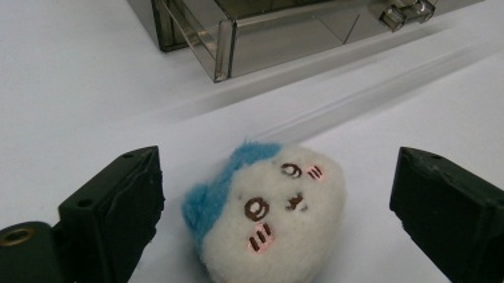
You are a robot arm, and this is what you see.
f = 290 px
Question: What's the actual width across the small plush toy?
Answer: 2.4 in

